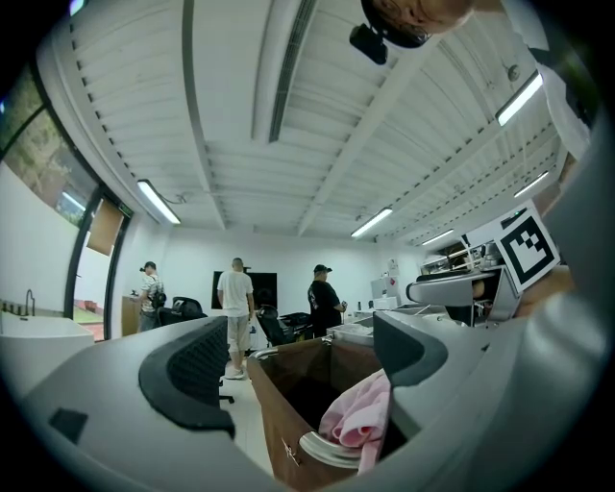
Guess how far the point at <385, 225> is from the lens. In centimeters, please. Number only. 387.7
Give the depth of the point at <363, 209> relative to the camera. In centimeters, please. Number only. 310.8
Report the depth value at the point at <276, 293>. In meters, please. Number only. 2.837
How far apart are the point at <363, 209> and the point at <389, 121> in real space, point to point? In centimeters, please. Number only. 198.7
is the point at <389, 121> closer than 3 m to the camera yep
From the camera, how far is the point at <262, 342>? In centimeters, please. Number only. 264.3
